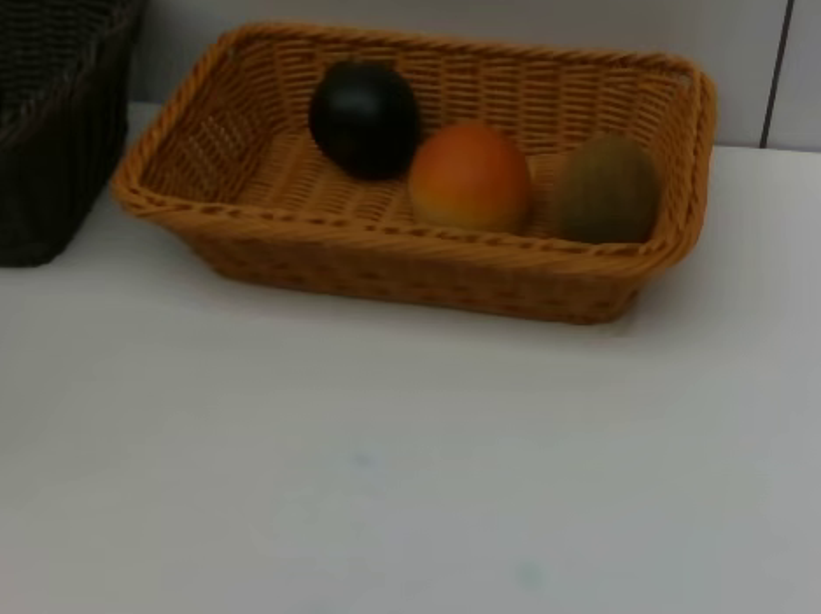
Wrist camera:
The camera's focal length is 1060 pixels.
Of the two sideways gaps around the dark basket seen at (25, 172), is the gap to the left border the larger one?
No
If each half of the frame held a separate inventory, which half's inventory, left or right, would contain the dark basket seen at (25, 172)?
Left
